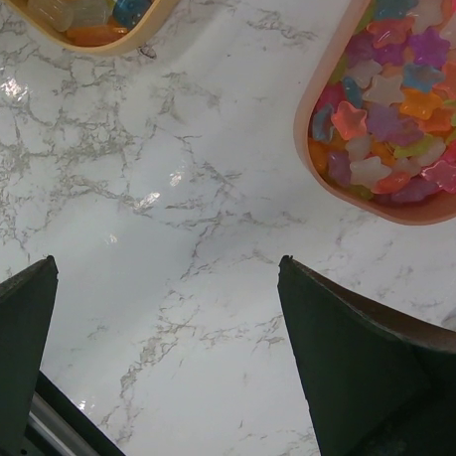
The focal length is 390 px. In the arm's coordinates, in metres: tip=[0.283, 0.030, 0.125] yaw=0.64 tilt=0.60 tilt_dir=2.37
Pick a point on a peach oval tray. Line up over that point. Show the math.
Peach oval tray: at (444, 207)
Spot straight below the gripper: (186, 202)
Offset right in the picture ≈ 0.141 m
Offset up in the picture ≈ 0.011 m
Picture right, in the arm's axes = (cos(yaw), sin(yaw)) = (cos(0.64), sin(0.64)) = (0.802, 0.597)
Picture up, in the arm's axes = (-sin(yaw), cos(yaw)) = (-0.597, 0.802)
Move = offset right × picture right + offset up × picture up = 0.141 × (0.802, 0.597) + 0.011 × (-0.597, 0.802) = (0.107, 0.093) m
New position = tip + move = (0.283, 0.030) + (0.107, 0.093) = (0.390, 0.123) m
Length of the move = √(0.107² + 0.093²) = 0.142 m
Lined up before the move (within 0.02 m)? 0.142 ≥ 0.02, so no
